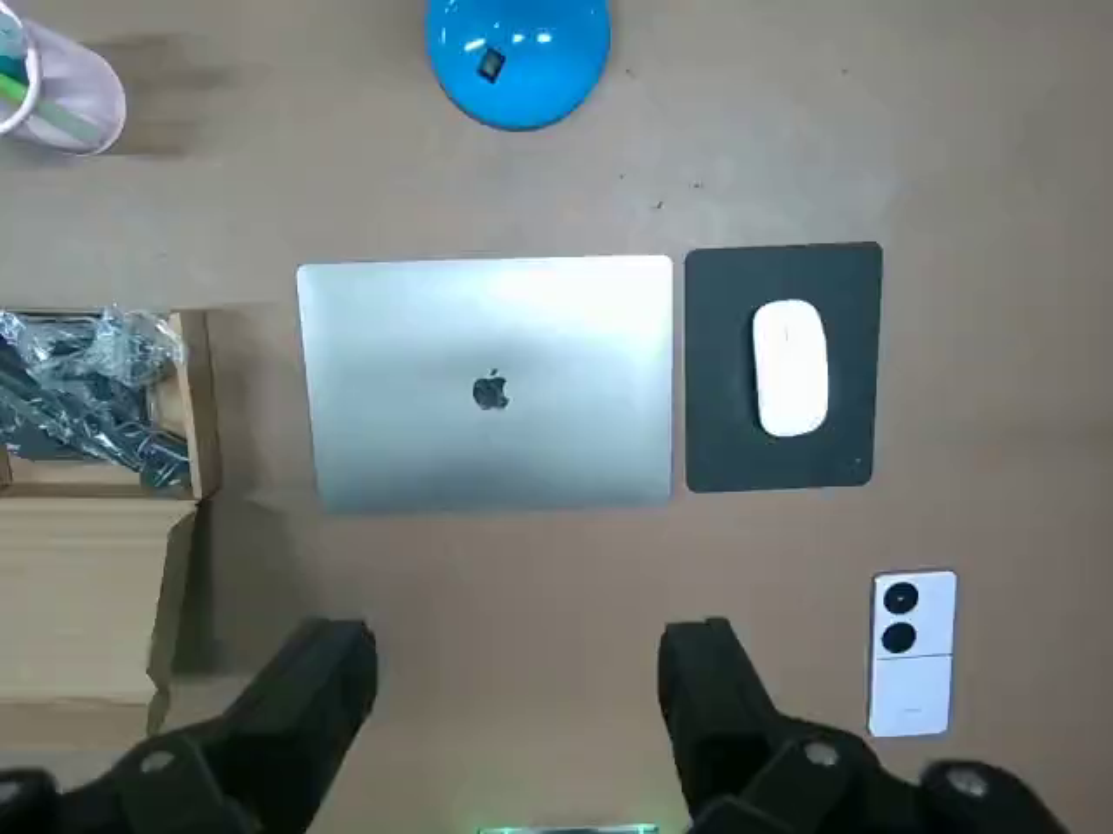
Input: To centre the white mouse, which direction would be productive to pan, left or right?
Output: Right
Input: A case fits the white mouse snugly. Would there be room to spare if the silver laptop were put in it instead?
Output: No
Input: To crop this photo so the white mouse is cut out but the silver laptop stays in, which side should be trimmed: right or left?
Output: Right
